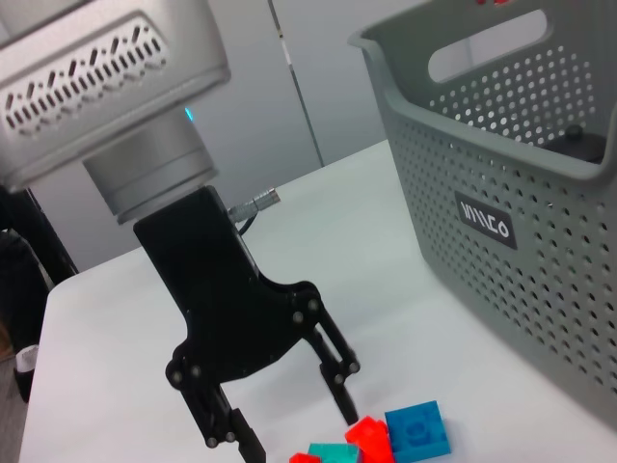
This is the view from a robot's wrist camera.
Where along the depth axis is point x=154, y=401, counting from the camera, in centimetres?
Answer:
I'd say 44.0 cm.
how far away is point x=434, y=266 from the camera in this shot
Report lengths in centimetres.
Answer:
That's 44.6 cm.
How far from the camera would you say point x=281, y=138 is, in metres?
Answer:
It's roughly 0.820 m from the lens.
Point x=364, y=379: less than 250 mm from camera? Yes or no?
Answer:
No
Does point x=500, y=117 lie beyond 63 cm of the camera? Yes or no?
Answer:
No
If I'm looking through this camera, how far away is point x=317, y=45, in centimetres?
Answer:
Estimated at 77.9 cm.
